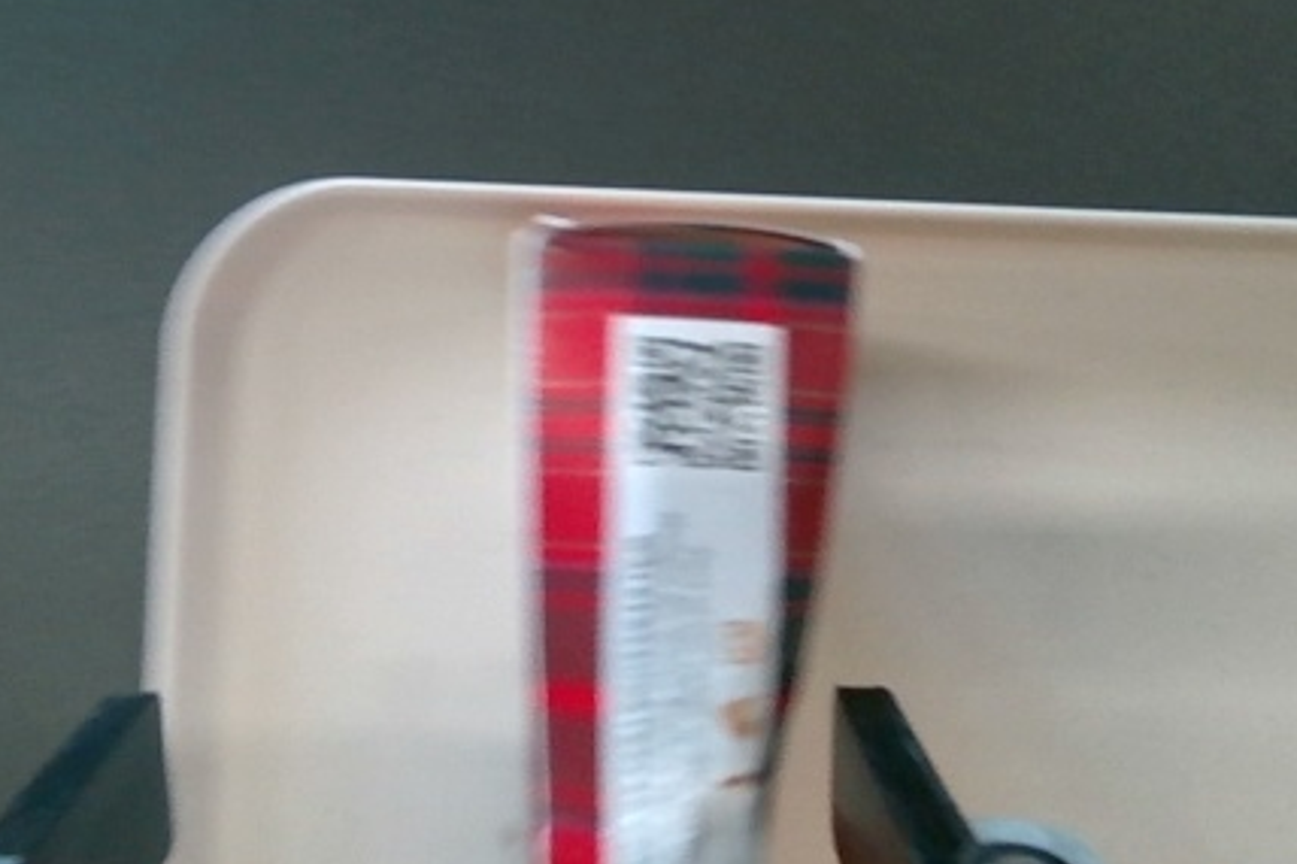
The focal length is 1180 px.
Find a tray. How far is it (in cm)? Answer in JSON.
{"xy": [1116, 492], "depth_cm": 24.0}
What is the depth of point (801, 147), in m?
0.246
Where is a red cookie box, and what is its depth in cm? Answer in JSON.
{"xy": [677, 613], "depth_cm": 13.4}
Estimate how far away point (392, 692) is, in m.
0.229
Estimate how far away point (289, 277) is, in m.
0.235
